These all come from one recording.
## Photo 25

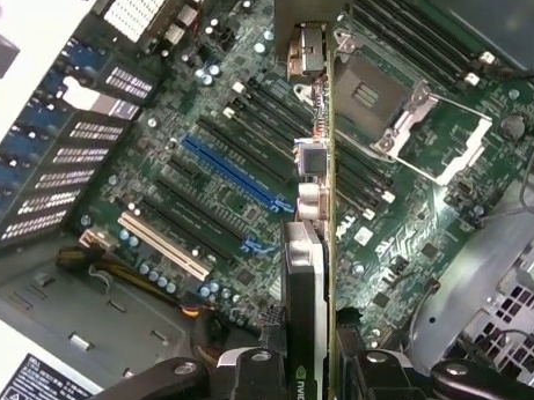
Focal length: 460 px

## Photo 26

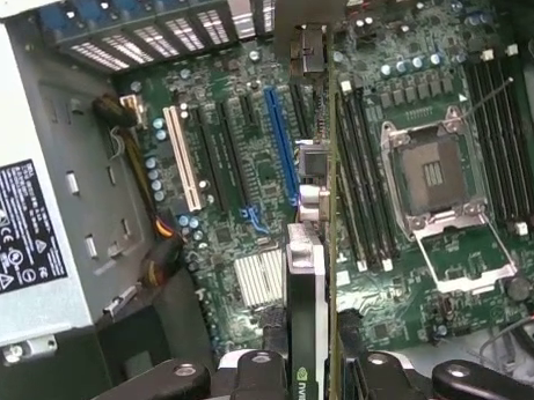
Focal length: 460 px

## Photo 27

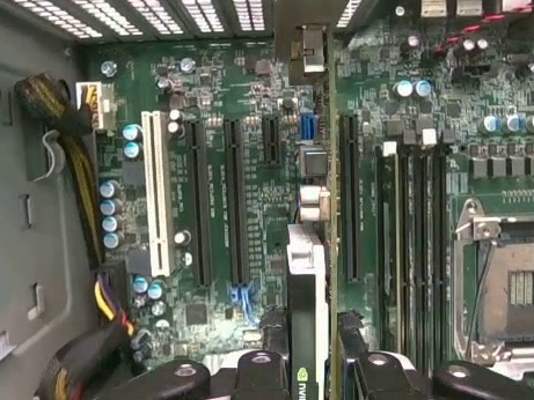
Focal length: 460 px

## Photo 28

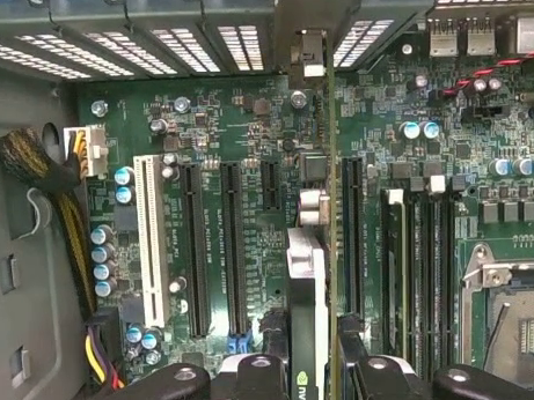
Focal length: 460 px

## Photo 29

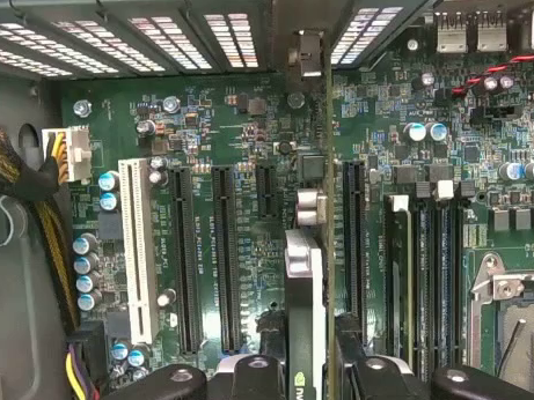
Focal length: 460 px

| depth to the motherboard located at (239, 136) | 22 centimetres |
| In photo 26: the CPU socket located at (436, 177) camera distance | 37 centimetres |
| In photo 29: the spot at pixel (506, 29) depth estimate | 20 centimetres |
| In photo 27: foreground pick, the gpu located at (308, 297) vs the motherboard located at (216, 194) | the gpu |
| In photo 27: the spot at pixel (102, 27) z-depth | 21 centimetres |
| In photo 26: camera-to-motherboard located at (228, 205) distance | 38 centimetres |
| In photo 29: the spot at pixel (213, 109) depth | 21 centimetres |
